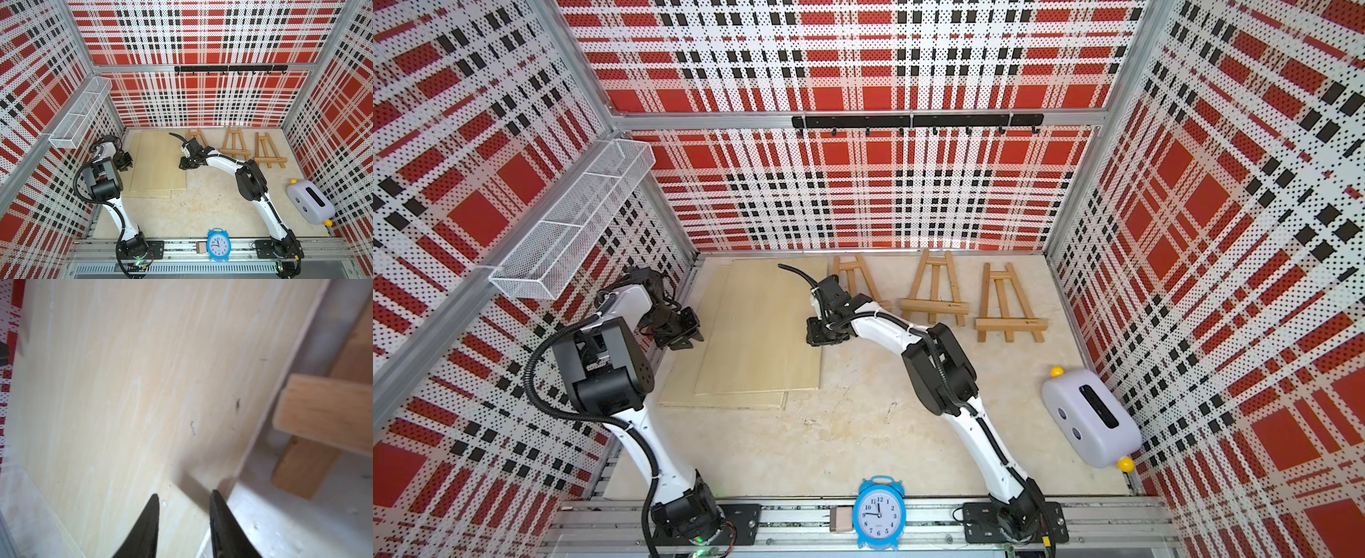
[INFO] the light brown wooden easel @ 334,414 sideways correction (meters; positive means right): 0.052
